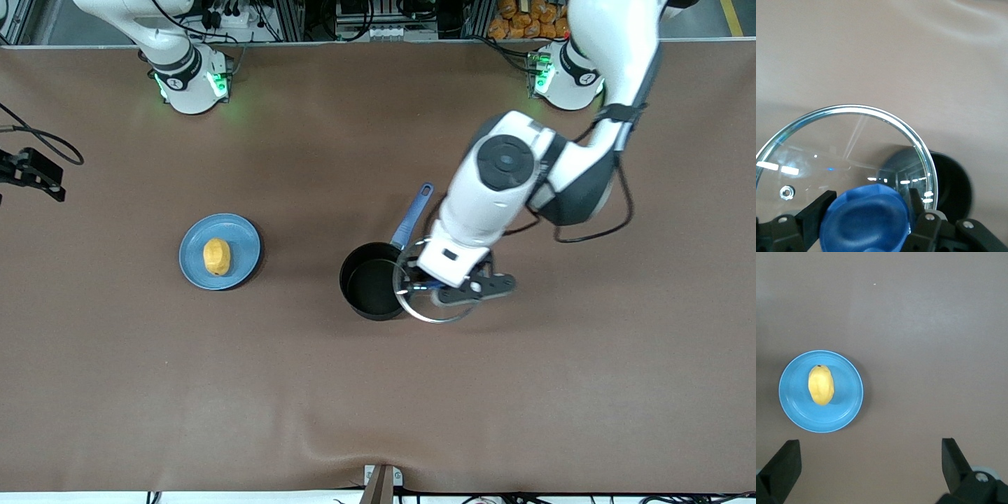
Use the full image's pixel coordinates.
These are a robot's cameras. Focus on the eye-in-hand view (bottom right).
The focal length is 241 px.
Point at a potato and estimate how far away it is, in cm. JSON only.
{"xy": [820, 385], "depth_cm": 52.1}
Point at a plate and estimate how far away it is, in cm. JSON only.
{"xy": [789, 392], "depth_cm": 57.1}
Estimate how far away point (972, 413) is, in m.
0.600
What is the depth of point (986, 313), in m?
0.580
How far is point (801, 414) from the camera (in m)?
0.580
